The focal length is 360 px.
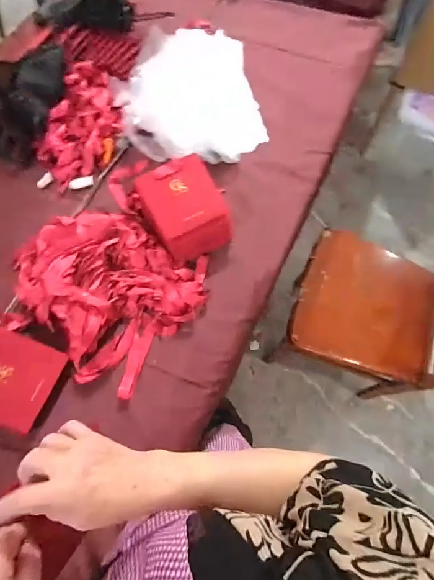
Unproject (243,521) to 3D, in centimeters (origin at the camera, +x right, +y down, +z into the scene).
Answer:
(2.2, 19.2, 29.5)

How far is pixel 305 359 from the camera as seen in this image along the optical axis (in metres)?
1.424

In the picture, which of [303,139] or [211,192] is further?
[303,139]

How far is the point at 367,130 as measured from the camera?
82.68 inches

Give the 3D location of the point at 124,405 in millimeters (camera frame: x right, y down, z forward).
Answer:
(-168, 209, 644)

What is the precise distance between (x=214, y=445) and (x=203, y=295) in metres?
0.292

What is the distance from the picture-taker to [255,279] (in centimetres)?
74.2

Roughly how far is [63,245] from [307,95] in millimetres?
746

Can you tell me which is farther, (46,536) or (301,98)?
(301,98)

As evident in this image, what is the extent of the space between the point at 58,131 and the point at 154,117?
9.06 inches

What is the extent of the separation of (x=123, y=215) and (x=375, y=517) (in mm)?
698

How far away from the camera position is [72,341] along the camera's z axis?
0.653m

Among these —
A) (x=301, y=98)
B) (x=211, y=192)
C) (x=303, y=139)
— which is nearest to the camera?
(x=211, y=192)

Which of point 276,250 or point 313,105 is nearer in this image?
point 276,250

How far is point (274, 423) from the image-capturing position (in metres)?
1.405

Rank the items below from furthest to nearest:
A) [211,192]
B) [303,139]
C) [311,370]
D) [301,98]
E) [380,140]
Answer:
[380,140]
[311,370]
[301,98]
[303,139]
[211,192]

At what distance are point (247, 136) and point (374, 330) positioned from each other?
654 mm

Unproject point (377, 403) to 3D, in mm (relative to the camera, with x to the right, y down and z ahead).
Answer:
(620, 436, 1369)

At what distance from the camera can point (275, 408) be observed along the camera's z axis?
4.646 feet

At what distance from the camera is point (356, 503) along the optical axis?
0.867ft

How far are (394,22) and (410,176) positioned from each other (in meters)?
0.976

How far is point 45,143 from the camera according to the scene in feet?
2.730

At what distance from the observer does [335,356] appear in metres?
1.053
